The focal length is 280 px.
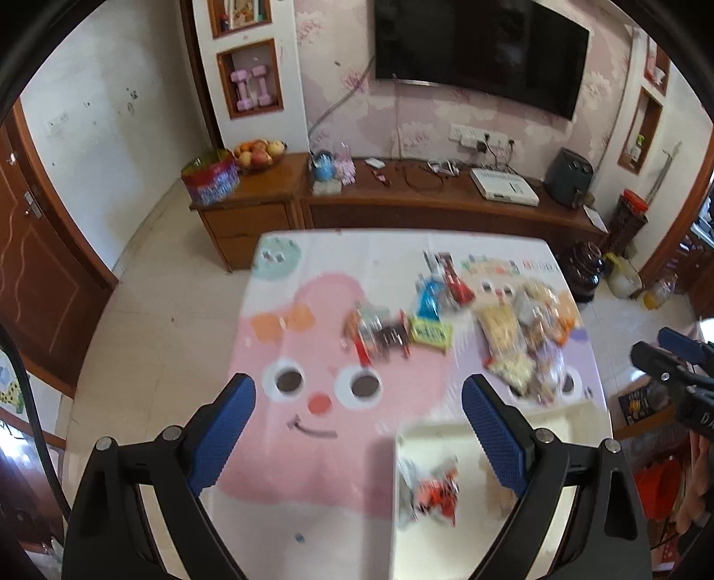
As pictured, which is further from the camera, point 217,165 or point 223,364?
point 223,364

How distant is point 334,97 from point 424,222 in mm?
770

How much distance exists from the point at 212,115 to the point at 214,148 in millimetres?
363

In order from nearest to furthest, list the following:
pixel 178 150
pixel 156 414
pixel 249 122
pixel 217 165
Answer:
pixel 217 165 < pixel 156 414 < pixel 249 122 < pixel 178 150

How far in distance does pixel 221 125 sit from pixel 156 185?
123.9 cm

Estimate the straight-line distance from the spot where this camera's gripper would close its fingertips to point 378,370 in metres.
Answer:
0.270

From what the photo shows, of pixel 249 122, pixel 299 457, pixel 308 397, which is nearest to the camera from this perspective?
pixel 299 457

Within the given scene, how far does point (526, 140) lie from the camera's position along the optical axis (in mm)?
1110

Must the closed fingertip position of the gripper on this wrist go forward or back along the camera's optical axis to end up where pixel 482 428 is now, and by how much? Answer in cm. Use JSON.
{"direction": "back", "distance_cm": 4.1}

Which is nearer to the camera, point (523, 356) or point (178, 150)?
point (523, 356)

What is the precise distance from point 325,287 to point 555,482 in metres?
0.451

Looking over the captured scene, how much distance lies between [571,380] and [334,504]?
0.425 metres

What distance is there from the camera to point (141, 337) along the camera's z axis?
1175 millimetres

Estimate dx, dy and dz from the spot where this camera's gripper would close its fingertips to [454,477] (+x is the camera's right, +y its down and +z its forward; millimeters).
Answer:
(113, 165, 121)

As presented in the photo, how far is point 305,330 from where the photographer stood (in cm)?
43.2

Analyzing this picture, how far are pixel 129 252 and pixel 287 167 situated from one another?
1478 millimetres

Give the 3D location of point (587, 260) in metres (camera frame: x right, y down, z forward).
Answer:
(1.165, -0.212, 1.002)

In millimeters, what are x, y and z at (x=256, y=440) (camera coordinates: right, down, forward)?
(-139, 195, 334)

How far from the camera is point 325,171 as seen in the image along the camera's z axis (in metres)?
1.172

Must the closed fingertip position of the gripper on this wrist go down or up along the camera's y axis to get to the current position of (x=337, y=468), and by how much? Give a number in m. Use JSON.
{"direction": "down", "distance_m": 0.183}

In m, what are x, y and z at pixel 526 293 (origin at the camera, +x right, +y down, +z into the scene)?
(0.301, -0.016, 0.414)

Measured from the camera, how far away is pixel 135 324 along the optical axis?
1226 mm

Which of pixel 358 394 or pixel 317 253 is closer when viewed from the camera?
pixel 358 394

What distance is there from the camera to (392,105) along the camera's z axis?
42.58 inches

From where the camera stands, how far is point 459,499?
27.3 cm

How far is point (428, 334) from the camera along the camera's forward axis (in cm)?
40.2

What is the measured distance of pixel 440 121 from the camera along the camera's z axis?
112.7 cm
